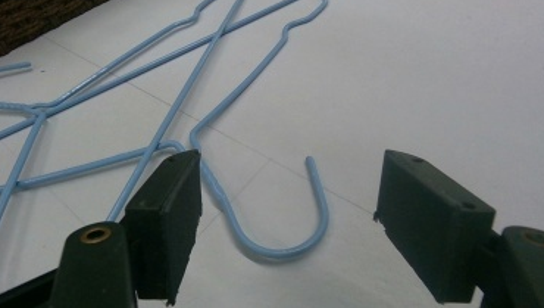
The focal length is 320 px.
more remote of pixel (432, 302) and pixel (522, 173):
pixel (522, 173)
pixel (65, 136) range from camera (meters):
0.214
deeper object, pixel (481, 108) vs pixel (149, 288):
pixel (481, 108)
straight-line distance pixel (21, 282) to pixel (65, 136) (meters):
0.101
